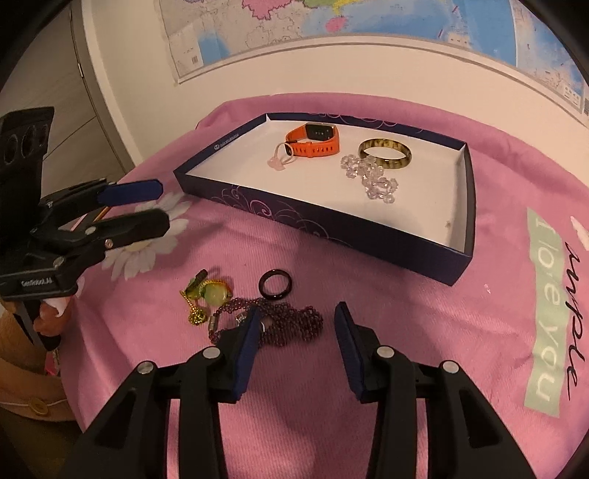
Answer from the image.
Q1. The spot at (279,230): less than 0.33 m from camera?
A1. Yes.

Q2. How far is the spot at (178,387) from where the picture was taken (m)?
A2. Around 0.062 m.

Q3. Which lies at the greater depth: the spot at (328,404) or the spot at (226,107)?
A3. The spot at (226,107).

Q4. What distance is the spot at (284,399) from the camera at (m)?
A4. Around 0.101 m.

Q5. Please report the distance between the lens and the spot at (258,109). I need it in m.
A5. Around 0.395 m.

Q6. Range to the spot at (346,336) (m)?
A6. Around 0.091 m.

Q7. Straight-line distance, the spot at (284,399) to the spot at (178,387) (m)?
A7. Around 0.060 m.

